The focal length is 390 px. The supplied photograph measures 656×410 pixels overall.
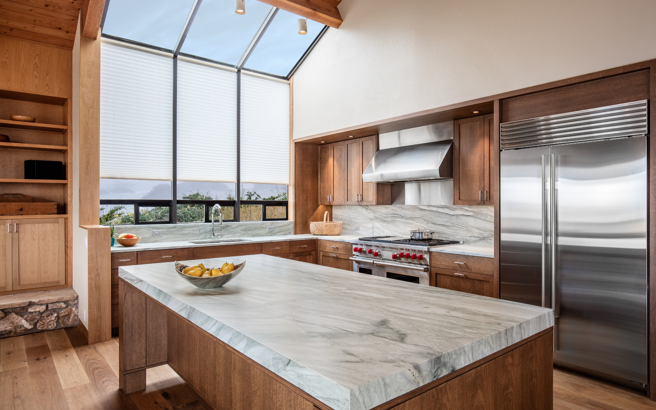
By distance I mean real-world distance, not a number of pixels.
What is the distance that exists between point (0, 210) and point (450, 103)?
4.73 meters

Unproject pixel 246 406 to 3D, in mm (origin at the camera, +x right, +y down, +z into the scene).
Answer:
(-355, 877, 1703)

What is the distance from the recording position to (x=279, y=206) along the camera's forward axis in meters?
5.99

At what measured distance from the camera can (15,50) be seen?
425 cm

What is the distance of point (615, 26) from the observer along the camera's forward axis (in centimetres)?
271

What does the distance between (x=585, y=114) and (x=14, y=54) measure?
555 centimetres

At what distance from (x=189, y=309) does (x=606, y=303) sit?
2.83m

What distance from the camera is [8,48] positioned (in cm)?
421

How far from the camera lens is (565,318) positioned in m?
3.02

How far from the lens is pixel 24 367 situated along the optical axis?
3125 mm

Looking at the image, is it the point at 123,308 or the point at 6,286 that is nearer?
the point at 123,308

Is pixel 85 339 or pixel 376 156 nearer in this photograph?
pixel 85 339

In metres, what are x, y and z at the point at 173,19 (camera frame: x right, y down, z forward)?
(-1.86, -2.24, 4.73)

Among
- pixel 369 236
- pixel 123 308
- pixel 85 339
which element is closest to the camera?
pixel 123 308

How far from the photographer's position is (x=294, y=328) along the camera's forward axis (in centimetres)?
131

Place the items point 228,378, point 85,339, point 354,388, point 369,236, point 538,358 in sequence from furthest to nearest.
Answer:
point 369,236 → point 85,339 → point 228,378 → point 538,358 → point 354,388

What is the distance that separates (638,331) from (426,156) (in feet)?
7.95

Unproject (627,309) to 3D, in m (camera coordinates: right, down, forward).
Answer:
(2.06, 0.72, 2.69)

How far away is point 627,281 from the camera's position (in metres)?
2.70

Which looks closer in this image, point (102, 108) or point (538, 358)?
point (538, 358)

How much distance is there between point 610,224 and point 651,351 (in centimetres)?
86

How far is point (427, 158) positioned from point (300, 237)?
2.03 m

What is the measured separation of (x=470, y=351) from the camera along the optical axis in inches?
46.3
